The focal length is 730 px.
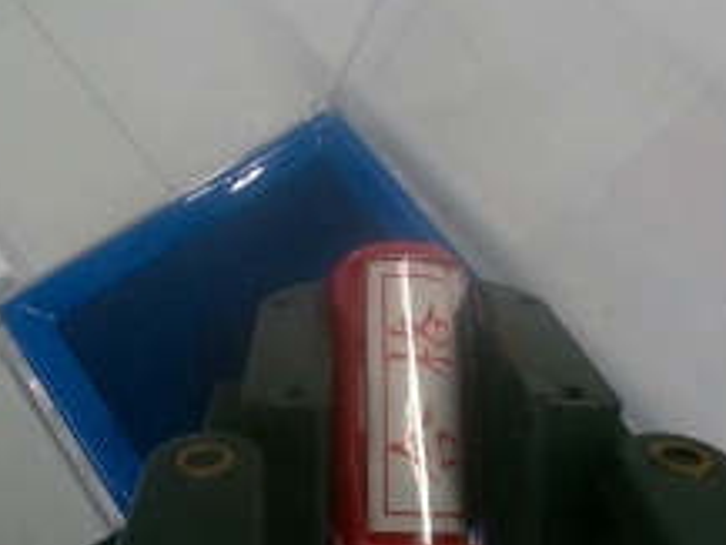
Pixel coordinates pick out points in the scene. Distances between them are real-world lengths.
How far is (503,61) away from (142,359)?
121 mm

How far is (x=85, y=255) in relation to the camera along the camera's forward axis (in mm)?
143

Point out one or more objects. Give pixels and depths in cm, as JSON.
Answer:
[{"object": "red stamp", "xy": [403, 406], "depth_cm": 9.1}]

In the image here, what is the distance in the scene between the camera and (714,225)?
180 mm

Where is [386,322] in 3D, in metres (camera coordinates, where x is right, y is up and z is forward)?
(0.003, -0.007, 0.096)

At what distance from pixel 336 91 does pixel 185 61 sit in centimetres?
3.9

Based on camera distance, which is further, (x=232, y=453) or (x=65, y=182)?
(x=65, y=182)

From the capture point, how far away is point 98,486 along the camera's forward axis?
14.1cm

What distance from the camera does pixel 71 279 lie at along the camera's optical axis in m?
0.141

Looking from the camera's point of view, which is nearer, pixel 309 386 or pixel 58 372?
pixel 309 386

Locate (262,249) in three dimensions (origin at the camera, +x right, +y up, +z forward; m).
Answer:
(-0.021, 0.005, 0.150)

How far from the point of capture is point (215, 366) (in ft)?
0.457

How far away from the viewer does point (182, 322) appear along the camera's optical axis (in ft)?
0.465

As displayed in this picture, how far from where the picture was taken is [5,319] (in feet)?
0.451

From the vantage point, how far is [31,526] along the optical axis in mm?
138

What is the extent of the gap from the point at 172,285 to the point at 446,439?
7.5 centimetres

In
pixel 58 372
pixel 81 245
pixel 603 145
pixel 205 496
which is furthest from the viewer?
pixel 603 145

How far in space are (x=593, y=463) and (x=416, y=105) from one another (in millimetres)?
128
